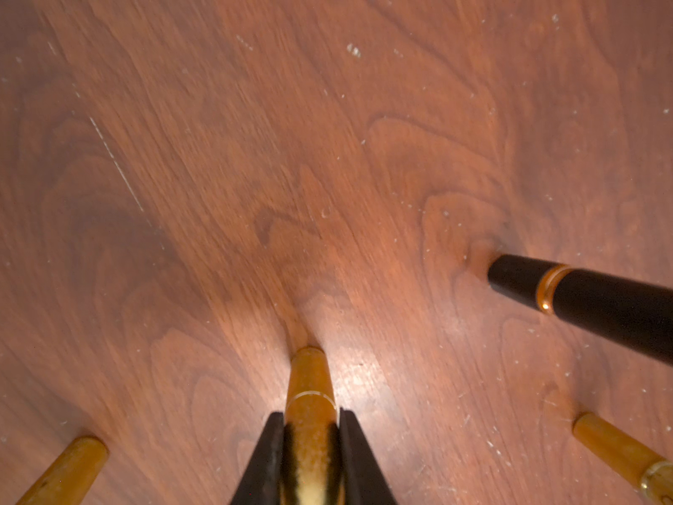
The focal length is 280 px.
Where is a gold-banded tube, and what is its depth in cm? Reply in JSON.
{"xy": [310, 467], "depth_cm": 7.0}
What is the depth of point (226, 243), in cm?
12.4
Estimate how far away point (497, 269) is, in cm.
13.6
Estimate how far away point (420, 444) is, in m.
0.156
